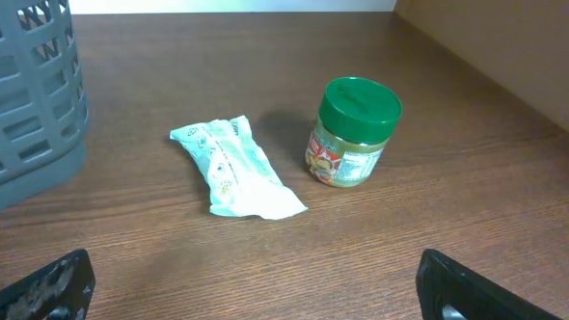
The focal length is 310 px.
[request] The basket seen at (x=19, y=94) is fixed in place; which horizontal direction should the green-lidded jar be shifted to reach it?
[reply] left
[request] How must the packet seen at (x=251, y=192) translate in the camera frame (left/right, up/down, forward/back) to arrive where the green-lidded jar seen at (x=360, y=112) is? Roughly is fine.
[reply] right: 9 centimeters, up: 6 centimeters and back: 0 centimeters
